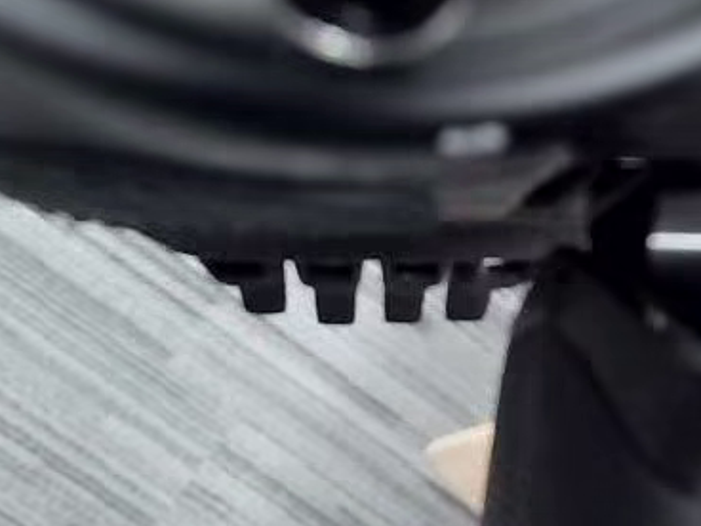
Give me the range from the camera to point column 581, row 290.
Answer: 6.0 centimeters
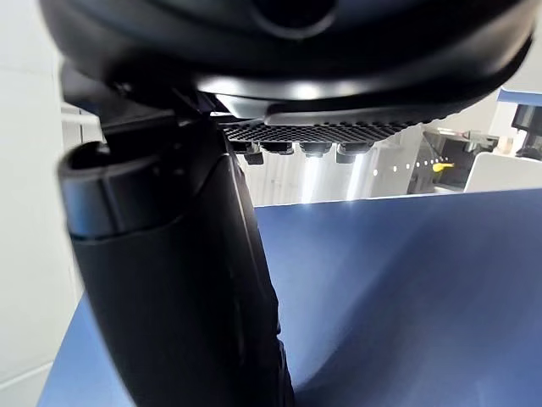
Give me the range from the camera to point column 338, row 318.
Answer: 14.9 centimeters
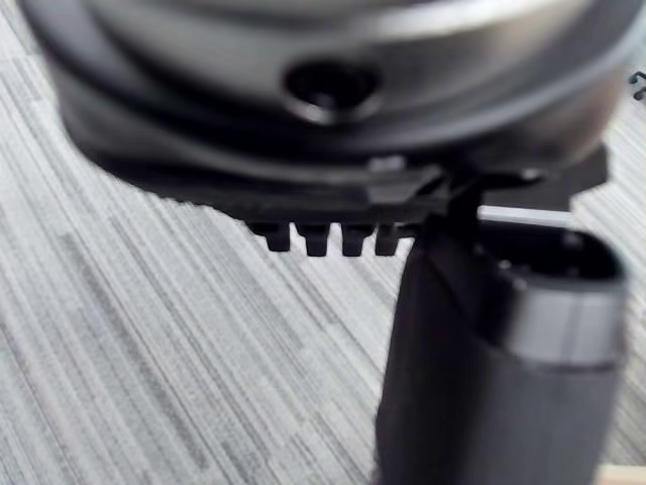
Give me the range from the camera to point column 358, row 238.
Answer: 10.8 centimeters
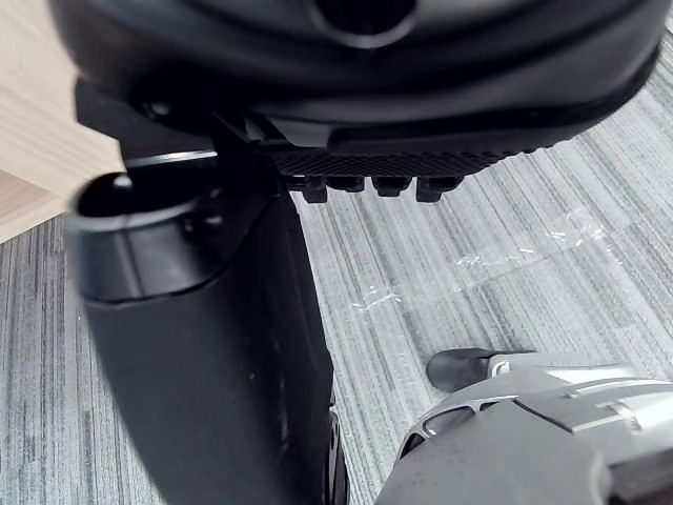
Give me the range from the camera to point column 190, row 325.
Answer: 3.9 centimeters
